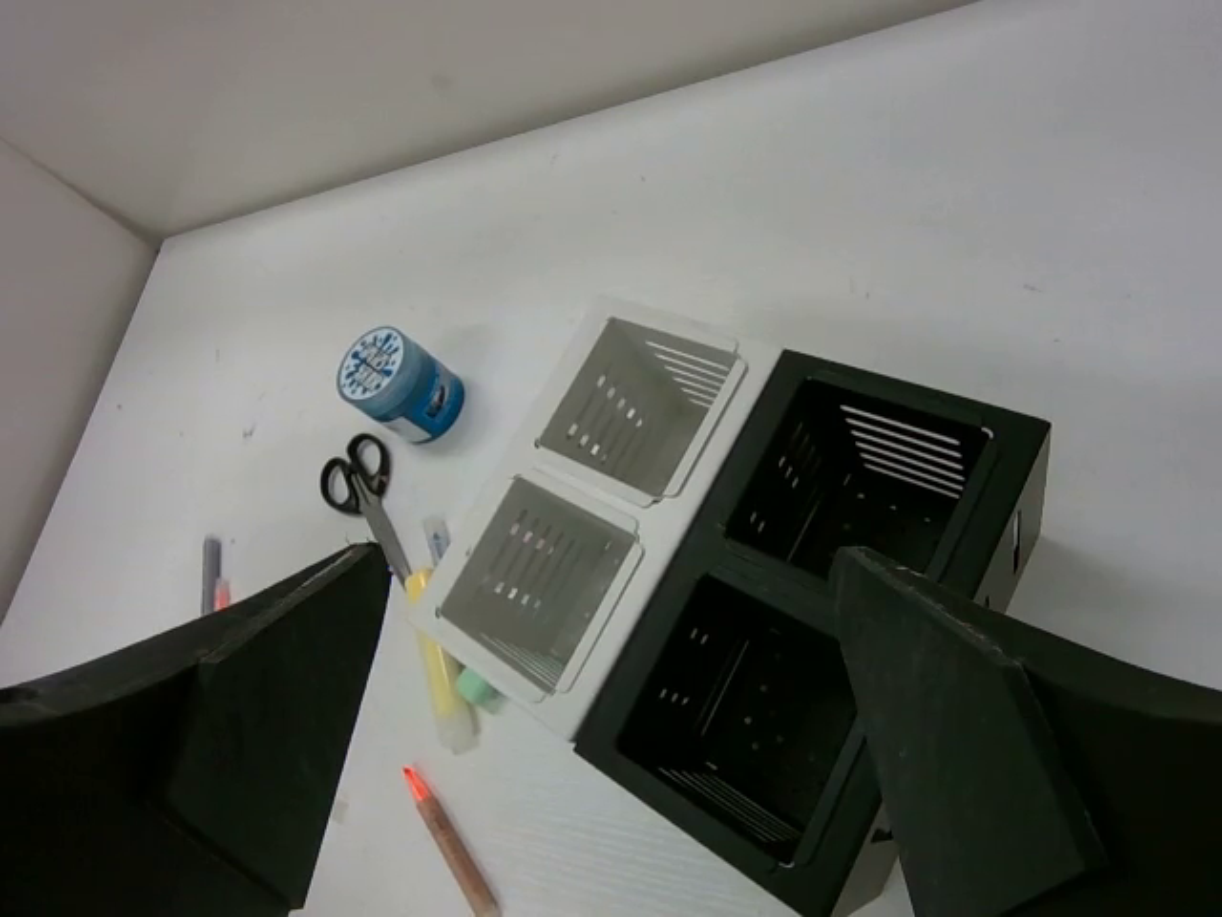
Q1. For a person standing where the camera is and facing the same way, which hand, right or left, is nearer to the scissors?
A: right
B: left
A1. B

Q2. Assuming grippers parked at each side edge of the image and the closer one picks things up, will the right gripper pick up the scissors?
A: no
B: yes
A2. A

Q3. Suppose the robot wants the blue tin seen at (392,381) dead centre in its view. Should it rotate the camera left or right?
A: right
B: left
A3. B

